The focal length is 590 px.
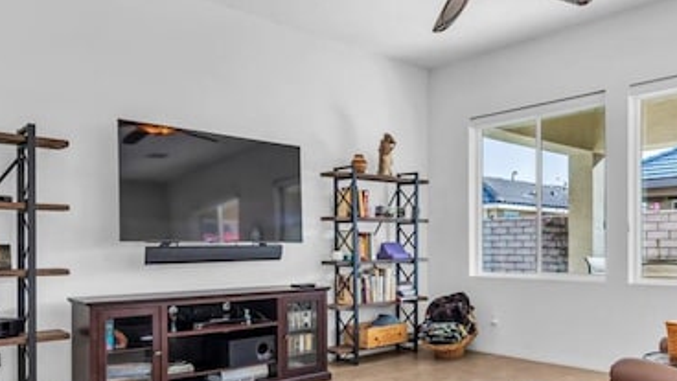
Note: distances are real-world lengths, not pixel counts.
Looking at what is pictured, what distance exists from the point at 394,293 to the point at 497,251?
1178 millimetres

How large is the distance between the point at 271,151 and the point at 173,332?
166 cm

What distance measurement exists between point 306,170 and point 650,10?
327cm

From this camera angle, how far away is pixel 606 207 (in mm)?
4843

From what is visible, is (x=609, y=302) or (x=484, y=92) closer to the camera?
(x=609, y=302)

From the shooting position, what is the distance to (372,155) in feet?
19.9

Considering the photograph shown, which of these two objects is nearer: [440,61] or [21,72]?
[21,72]

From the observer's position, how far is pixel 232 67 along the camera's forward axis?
17.2 feet

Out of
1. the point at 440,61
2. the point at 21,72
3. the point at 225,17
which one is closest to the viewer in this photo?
the point at 21,72

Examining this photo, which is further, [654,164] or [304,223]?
[304,223]

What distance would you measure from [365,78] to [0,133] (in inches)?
129

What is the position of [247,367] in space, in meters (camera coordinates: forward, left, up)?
(4.48, 0.66, -1.33)

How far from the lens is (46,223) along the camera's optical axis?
432cm

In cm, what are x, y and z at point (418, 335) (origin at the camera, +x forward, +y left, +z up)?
(586, -82, -148)

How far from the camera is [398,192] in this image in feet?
20.2

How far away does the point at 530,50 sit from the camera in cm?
560

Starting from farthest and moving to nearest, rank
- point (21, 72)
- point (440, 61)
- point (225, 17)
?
1. point (440, 61)
2. point (225, 17)
3. point (21, 72)

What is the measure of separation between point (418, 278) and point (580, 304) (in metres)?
1.82

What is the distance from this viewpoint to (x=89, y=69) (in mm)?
4568

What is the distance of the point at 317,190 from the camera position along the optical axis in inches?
223

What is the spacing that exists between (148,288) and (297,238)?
3.98 ft

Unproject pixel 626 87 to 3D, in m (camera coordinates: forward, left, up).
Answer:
(4.77, -2.45, 0.88)

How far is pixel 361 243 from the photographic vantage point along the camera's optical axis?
5.63 m
